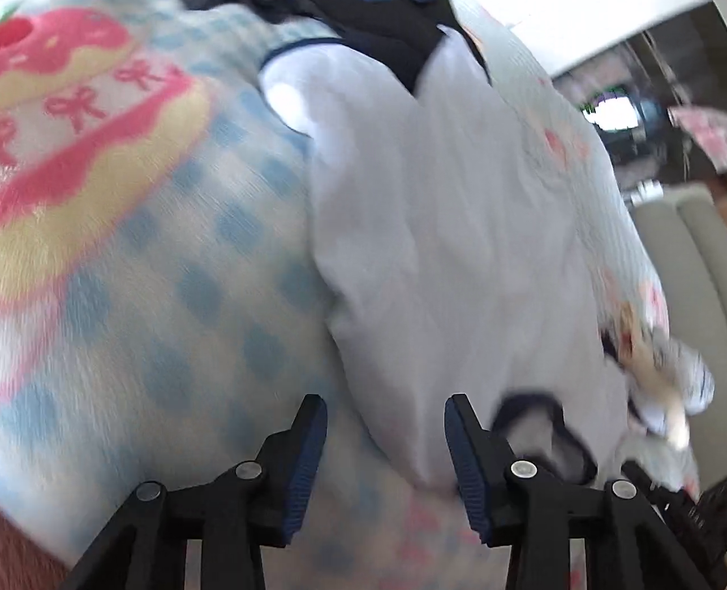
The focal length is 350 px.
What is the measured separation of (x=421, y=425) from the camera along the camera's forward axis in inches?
5.32

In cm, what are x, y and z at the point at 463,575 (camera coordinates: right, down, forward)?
(4.9, 14.2, 12.9)

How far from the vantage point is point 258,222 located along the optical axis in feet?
0.399

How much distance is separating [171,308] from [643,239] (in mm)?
1531

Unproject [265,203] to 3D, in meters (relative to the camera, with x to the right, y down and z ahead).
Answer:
(-0.037, -0.035, 0.127)

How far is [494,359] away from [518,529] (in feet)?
0.458

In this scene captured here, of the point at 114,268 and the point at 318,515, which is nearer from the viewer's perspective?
the point at 114,268

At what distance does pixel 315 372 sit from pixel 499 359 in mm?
123

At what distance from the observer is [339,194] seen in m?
0.152

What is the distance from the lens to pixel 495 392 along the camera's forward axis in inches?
7.12

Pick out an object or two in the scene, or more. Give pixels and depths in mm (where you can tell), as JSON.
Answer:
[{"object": "blue-checked blanket", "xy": [125, 334], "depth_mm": 79}, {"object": "dark navy collar", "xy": [543, 424]}, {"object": "white T-shirt", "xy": [447, 255]}]

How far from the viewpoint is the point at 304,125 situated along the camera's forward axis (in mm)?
156

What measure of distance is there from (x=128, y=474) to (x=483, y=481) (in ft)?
0.303

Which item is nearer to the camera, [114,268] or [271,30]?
[114,268]

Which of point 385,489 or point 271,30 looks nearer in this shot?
point 385,489

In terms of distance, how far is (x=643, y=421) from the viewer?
0.387m

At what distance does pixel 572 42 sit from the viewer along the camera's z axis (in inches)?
49.32

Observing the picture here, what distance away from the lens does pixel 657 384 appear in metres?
0.347
